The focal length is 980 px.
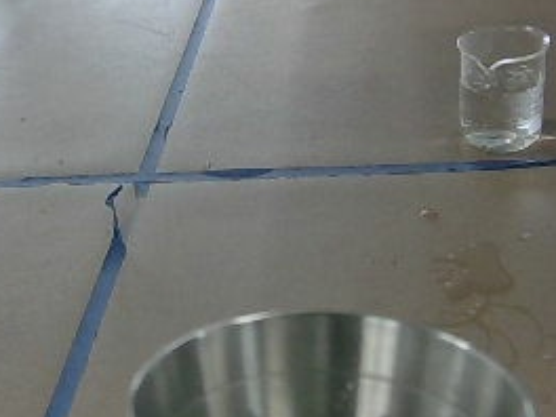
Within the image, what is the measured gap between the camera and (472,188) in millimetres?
538

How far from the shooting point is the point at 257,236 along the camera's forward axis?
51.7 centimetres

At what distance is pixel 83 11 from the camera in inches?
32.07

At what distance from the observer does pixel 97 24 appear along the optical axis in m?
0.789

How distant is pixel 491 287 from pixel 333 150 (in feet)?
0.506

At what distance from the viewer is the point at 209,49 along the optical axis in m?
0.725

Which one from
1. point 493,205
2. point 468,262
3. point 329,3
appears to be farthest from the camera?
point 329,3

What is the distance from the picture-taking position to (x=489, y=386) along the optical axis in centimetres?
21.7

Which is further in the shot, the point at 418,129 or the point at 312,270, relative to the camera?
the point at 418,129

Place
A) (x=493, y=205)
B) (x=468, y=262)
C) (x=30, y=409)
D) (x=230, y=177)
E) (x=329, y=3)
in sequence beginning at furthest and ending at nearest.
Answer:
1. (x=329, y=3)
2. (x=230, y=177)
3. (x=493, y=205)
4. (x=468, y=262)
5. (x=30, y=409)

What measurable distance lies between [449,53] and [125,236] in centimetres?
27.9

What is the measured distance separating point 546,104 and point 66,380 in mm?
340

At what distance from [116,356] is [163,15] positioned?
0.408 meters

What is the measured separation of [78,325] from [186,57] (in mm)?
300

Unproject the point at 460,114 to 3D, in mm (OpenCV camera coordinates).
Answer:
(112, -58, 607)

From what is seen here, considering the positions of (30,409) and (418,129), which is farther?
(418,129)

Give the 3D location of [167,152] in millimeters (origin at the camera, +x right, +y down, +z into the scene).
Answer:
(-68, -34, 601)

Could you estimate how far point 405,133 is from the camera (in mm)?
594

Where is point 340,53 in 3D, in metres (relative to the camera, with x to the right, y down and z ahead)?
(0.044, -0.110, 0.696)

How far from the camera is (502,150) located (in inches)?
22.35

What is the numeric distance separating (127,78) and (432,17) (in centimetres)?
23.1

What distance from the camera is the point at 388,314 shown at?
1.493ft

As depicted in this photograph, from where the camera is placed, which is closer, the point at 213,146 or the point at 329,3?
the point at 213,146
